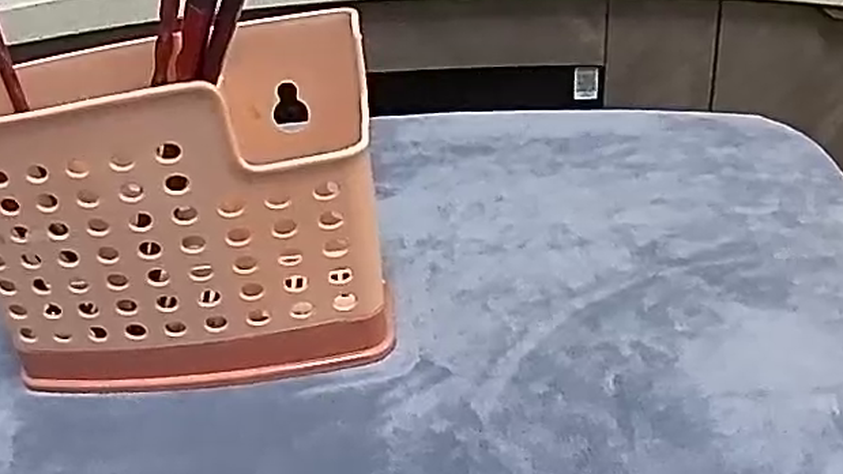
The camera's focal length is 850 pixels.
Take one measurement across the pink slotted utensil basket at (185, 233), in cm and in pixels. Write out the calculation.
Actual size ≈ 16.0 cm
Edge pixels: (132, 40), (182, 387)
Apparent size = sqrt((182 - 132)^2 + (387 - 40)^2) = 351 px
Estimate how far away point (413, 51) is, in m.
0.787
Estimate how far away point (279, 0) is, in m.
0.744
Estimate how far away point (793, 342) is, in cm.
36.1
